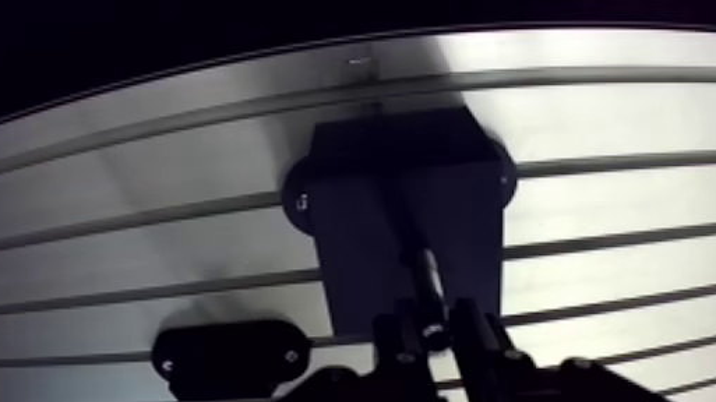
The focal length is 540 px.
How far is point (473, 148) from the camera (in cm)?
20.0
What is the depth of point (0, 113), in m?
0.252
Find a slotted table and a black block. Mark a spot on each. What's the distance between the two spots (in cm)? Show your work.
Slotted table: at (659, 110), depth ≈ 23.9 cm
Black block: at (360, 182), depth ≈ 19.4 cm
Gap across the image ≈ 17.0 cm
Depth gap = 23.9 − 19.4 = 4.5 cm
Straight-line distance = √(gap across the image² + depth gap²) = √(17.0² + 4.5²) = 17.6 cm
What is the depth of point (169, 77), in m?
0.239
